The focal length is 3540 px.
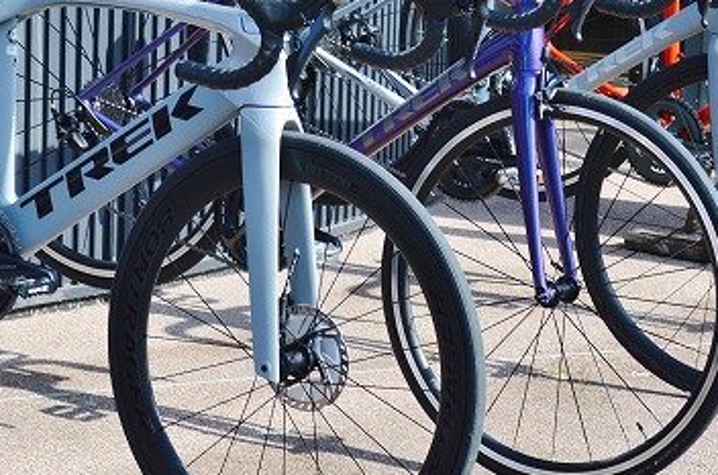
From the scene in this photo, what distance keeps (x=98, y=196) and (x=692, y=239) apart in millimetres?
4127

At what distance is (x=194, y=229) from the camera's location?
6754 millimetres

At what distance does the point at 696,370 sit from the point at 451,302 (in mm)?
2369

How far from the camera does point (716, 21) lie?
8.28 m

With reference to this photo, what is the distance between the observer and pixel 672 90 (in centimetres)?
862

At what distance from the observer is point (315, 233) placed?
6.78 m

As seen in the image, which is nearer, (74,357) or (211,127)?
(211,127)

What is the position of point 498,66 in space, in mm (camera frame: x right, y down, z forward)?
(291, -357, 7373)

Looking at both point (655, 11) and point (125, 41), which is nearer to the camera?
point (655, 11)

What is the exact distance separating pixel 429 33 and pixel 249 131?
0.62 m

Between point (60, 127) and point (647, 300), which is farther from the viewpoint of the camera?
point (647, 300)

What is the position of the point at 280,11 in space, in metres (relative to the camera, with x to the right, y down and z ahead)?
(-0.14, -0.40, 6.27)

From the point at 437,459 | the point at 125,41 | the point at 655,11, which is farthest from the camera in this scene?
the point at 125,41

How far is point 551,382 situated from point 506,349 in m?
0.50

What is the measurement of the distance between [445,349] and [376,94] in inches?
110

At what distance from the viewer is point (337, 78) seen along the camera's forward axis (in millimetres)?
11000

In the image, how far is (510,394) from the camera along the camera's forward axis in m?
8.64

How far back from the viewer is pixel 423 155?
24.6 ft

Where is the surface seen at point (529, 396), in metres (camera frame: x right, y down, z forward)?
(0.41, 0.39, 8.62)

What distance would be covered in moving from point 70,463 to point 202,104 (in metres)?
1.23

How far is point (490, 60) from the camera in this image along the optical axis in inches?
290

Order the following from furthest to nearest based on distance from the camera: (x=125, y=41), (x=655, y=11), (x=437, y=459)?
(x=125, y=41)
(x=655, y=11)
(x=437, y=459)

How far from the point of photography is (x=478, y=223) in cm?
1164
